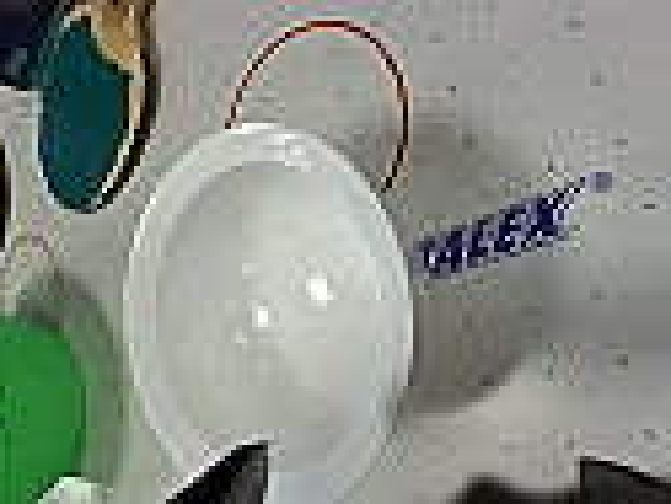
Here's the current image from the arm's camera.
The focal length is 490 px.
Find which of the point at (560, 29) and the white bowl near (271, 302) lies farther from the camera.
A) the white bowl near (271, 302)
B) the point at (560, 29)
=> A
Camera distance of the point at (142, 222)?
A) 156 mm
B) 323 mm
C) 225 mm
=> C
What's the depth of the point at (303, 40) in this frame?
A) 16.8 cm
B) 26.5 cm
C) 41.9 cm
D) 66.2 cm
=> B
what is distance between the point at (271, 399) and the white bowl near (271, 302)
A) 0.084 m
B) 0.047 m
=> B
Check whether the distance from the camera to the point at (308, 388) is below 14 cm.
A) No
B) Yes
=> A
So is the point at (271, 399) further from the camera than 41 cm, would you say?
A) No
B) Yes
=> A
